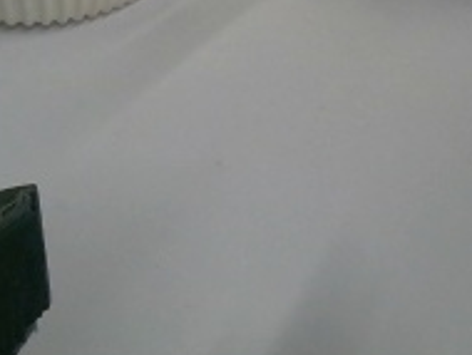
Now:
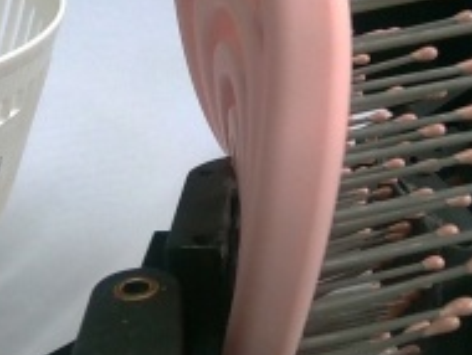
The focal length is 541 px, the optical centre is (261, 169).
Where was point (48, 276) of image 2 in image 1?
[219, 1]
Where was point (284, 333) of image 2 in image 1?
out of view
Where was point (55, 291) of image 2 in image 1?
[227, 9]
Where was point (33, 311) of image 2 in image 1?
[213, 19]
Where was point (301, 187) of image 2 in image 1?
out of view
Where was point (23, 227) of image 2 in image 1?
out of view
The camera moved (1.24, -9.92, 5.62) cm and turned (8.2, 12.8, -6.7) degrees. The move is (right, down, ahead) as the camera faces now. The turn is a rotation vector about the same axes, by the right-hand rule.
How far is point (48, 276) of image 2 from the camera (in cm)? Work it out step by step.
Same point in image 1: (219, 1)
Lens distortion: small
Without the rotation = (219, 1) rotated by (-8.2, -12.8, 6.7) degrees = (113, 67)
Disparity in y = 67 − 276 = -209 px
Pixels from centre = 67 − 169 = -102 px
Depth = (focal length × move down − pixels from centre × move ahead) ÷ disparity = (541 × (-9.92) − (-102) × 5.62) ÷ (-209) = (-5366.72 − (-573.24)) ÷ (-209) = -4793.48 ÷ (-209) = 22.9 cm
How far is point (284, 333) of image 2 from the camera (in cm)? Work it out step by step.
Same point in image 1: out of view, so can't triangulate
Depth ≈ 6.4 cm
